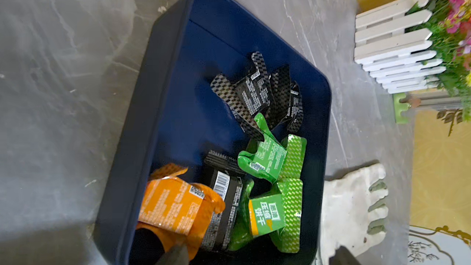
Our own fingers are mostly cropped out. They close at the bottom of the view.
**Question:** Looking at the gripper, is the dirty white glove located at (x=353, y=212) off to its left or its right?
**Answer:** I'm going with right.

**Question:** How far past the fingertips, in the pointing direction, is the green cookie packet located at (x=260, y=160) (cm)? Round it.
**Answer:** Something like 14 cm.

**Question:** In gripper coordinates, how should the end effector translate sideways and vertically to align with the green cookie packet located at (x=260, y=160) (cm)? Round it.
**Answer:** Shift 1 cm to the right and 6 cm down.

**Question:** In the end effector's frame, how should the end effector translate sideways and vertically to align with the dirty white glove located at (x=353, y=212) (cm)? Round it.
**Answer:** To line the gripper up with the dirty white glove located at (x=353, y=212) in its own frame, it should move 16 cm to the right and 22 cm down.

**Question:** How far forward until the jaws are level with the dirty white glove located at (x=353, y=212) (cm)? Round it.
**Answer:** 24 cm ahead.

